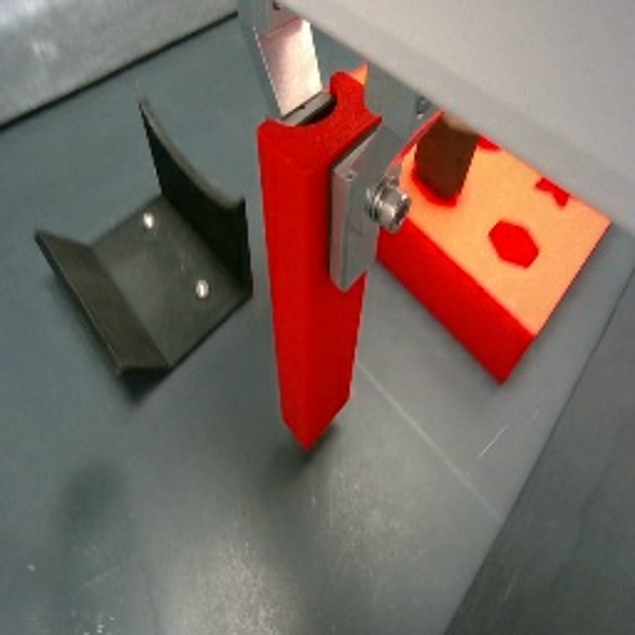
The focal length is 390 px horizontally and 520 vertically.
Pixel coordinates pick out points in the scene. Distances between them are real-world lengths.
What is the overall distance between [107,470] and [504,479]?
0.255 metres

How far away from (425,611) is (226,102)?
39.4 centimetres

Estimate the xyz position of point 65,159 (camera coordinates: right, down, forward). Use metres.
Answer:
(-0.236, -0.114, 0.370)

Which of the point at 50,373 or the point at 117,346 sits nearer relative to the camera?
the point at 117,346

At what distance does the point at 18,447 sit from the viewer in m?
0.247

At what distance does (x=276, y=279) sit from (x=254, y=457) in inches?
4.47

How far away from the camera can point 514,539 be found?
22.0 centimetres

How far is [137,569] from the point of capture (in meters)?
0.220

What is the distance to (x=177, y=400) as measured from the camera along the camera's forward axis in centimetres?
26.6

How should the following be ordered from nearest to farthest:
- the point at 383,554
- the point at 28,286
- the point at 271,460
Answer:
the point at 383,554
the point at 271,460
the point at 28,286

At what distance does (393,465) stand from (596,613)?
112 millimetres

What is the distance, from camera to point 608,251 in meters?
0.343

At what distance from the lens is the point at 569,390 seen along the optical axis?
0.281 metres

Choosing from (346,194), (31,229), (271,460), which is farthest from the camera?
(31,229)

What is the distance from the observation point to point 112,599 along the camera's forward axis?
0.212m

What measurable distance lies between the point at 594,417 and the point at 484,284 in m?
0.094

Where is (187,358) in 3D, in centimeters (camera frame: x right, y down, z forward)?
(-8.9, 2.2, 28.0)

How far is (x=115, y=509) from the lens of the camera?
233 mm

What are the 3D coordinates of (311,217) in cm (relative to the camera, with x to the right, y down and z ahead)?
(0.0, -2.8, 14.1)

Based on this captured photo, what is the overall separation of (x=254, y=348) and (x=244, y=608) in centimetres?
12.8

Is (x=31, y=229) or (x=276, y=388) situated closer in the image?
(x=276, y=388)

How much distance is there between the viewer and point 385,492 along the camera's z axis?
245 mm
